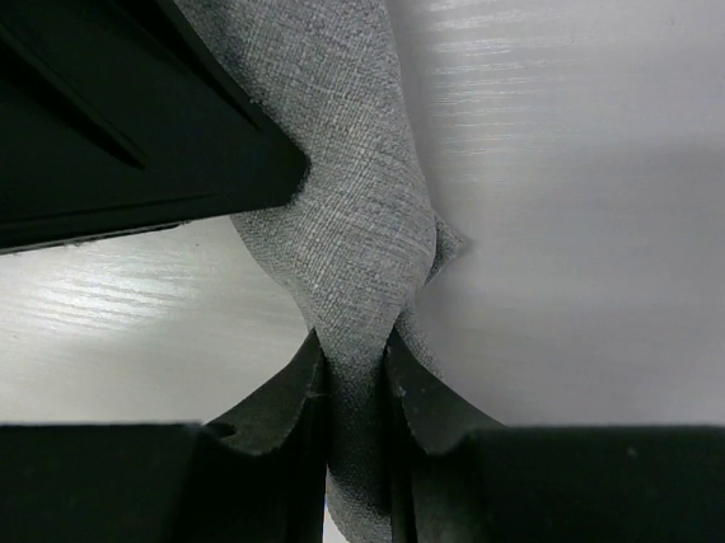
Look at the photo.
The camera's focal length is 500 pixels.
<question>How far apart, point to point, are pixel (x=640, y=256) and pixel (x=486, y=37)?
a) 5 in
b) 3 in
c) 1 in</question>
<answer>b) 3 in</answer>
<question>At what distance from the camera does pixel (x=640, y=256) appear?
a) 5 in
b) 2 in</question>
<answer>a) 5 in</answer>
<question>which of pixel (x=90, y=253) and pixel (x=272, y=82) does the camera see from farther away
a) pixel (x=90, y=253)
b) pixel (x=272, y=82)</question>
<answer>a) pixel (x=90, y=253)</answer>
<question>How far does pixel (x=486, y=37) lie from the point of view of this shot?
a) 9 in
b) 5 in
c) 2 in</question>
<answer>b) 5 in</answer>
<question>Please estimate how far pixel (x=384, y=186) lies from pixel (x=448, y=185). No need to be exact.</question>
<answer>1 in.</answer>
